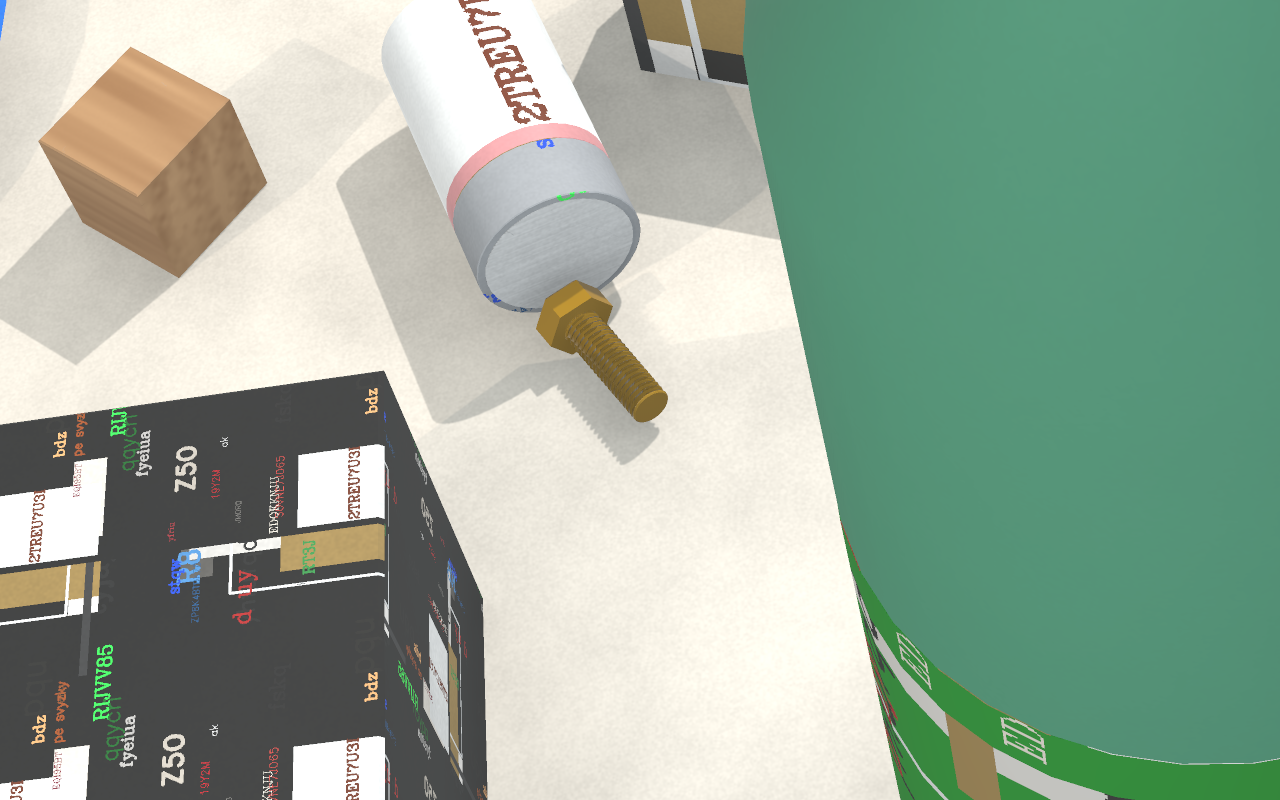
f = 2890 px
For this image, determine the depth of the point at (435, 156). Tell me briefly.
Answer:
Estimated at 55.5 centimeters.
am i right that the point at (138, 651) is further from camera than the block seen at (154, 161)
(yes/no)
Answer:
No.
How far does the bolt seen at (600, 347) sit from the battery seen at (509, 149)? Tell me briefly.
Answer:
Approximately 4.1 centimeters.
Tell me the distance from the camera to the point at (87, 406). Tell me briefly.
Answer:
About 56.7 centimeters.
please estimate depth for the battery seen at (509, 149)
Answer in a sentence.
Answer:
Its depth is about 54.2 centimeters.
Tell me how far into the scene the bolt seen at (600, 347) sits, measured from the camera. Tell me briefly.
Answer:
Estimated at 54.2 centimeters.
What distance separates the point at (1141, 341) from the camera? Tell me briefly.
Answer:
About 25.4 centimeters.
